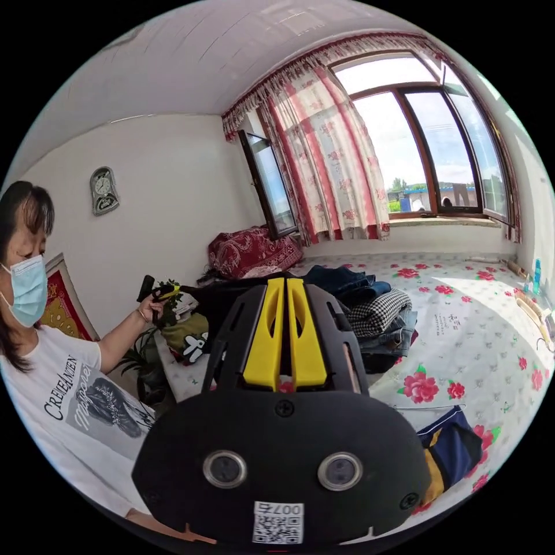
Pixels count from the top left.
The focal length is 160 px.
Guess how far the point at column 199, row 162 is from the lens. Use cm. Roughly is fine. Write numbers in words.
one hundred fifty-two centimetres
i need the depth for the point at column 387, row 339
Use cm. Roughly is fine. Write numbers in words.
forty-six centimetres
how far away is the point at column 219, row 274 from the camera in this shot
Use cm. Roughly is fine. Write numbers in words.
one hundred sixty centimetres
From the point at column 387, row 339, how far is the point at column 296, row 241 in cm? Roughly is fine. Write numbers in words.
one hundred seventy-nine centimetres
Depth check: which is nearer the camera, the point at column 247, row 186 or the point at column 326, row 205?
the point at column 326, row 205
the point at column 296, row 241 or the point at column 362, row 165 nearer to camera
the point at column 362, row 165
